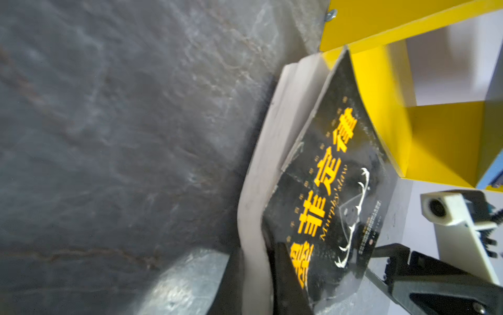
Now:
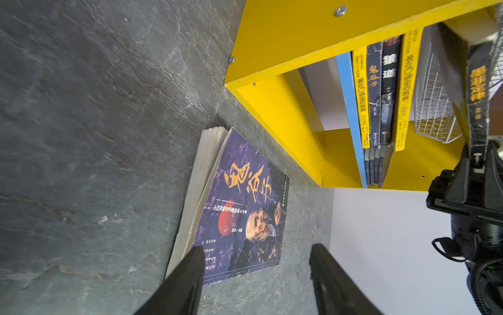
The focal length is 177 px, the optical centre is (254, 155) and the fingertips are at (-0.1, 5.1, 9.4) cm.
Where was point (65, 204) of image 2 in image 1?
[146, 247]
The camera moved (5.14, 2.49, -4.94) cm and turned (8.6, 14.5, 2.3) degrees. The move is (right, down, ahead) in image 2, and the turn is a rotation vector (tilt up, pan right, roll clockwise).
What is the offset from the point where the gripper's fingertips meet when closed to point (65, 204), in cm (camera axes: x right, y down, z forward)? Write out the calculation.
In image 1: (146, 247)
Lens distortion: small
Corrected for the turn = (146, 247) rotated by (-8.6, -14.5, -2.3) degrees = (58, 320)
Disparity in y = 320 - 204 = 116 px
Pixels from centre = 320 - 155 = 165 px
Depth = (focal length * move down - pixels from centre * move ahead) / disparity = (177 * 2.49 - 165 * (-4.94)) / 116 = (440.73 - (-815.1)) / 116 = 1255.83 / 116 = 10.8 cm
Right of the camera ≈ -11.6 cm
Down from the camera ≈ 2.8 cm
From the fingertips = (right, down, depth) - fingertips = (-11.6, 2.8, 10.8) - (-0.1, 5.1, 9.4) = (-11.5, -2.3, 1.4) cm
Between the fingers? no
